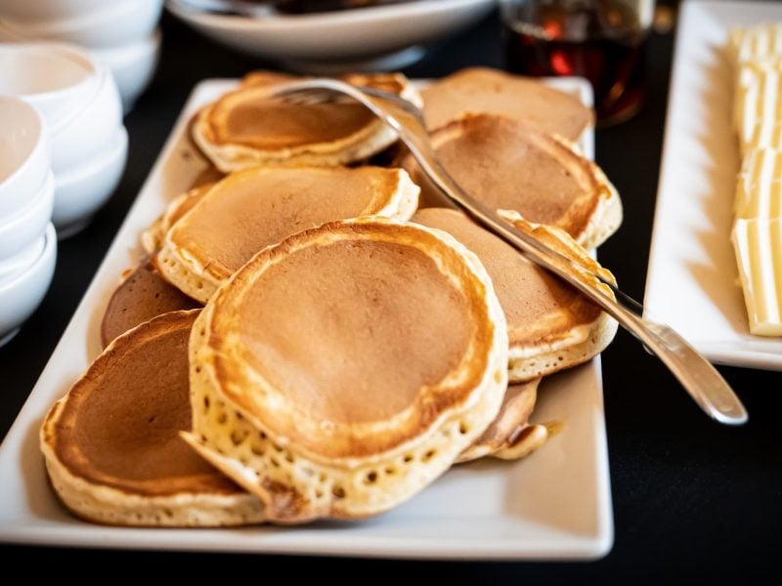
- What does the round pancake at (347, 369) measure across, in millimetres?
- 105 mm
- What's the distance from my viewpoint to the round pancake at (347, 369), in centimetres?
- 42.2 cm
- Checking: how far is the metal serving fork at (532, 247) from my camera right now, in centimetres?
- 46.8 cm
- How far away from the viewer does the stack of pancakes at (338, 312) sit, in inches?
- 17.2 in
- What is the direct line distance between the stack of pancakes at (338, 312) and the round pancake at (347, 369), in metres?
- 0.023 m
